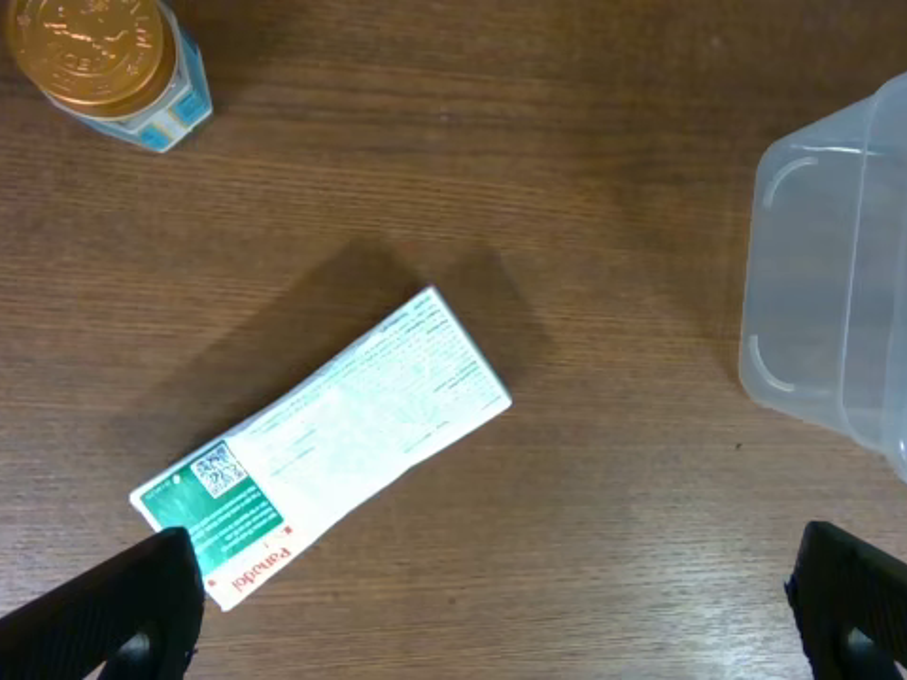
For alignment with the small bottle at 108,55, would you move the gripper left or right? Left
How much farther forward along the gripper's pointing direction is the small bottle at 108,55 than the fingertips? 0.109 m
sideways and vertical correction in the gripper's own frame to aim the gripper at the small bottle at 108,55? 0.105 m left / 0.070 m up
